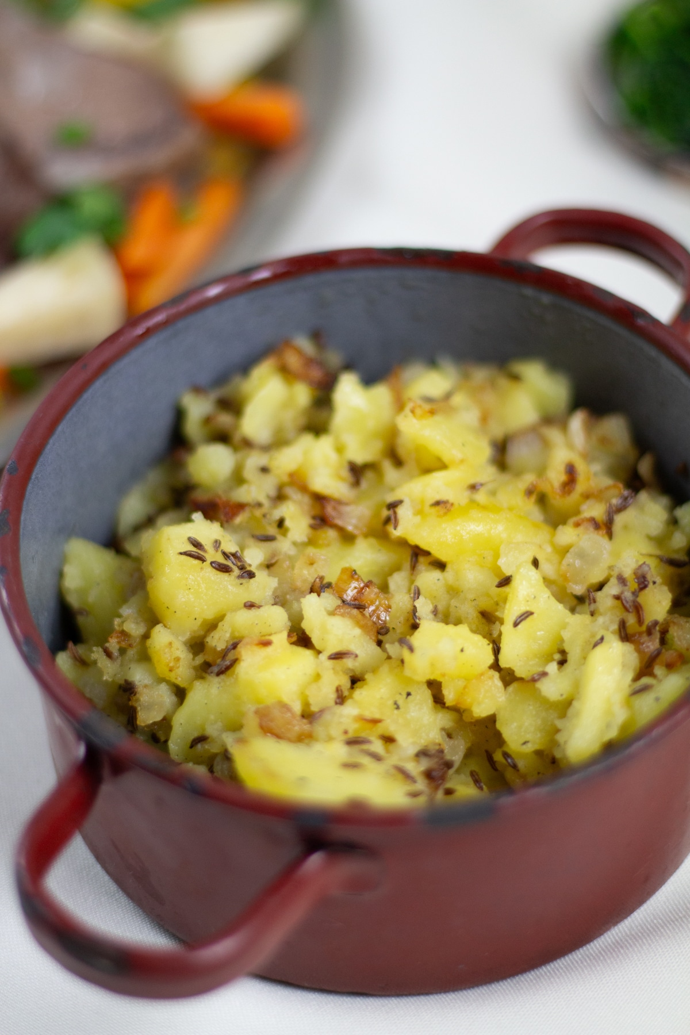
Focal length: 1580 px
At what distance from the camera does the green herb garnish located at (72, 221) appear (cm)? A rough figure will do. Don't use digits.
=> Fifty-three centimetres.
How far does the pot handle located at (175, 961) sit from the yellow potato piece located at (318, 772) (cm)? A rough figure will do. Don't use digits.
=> Five centimetres.
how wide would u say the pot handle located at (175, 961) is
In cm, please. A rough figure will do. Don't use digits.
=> Six centimetres.
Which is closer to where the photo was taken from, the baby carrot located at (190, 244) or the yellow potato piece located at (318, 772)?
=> The yellow potato piece.
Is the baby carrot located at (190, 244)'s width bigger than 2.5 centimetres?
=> No.
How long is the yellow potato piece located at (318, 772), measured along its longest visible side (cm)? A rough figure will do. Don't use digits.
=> Four centimetres.
